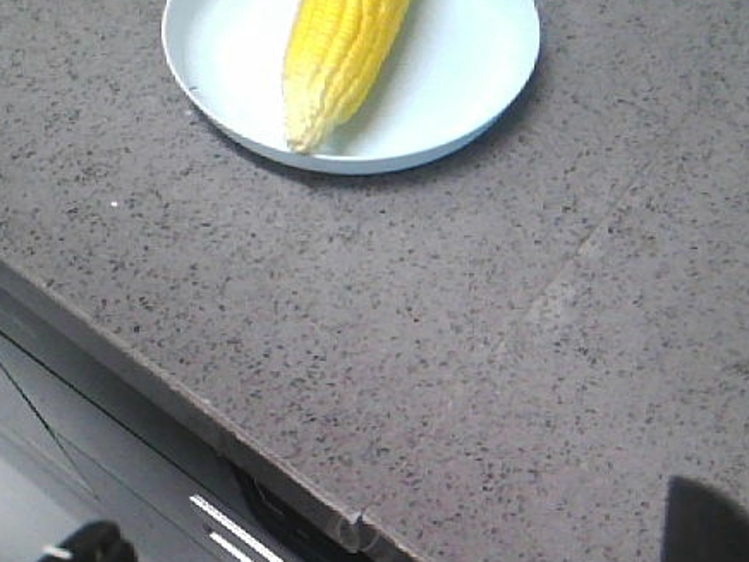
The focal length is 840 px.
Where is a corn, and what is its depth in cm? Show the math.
Pixel: (346, 30)
Endpoints: (293, 25), (386, 61)
Apparent span = sqrt((386 - 293)^2 + (61 - 25)^2) = 100 px
True span ≈ 4.5 cm
Distance = focal length * true span / apparent span = 840 * 4.5 / 100 = 37.8 cm
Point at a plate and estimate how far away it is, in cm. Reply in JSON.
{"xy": [473, 55], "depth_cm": 43.2}
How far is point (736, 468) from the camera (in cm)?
32.4
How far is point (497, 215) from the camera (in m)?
0.384
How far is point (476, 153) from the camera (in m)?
0.403
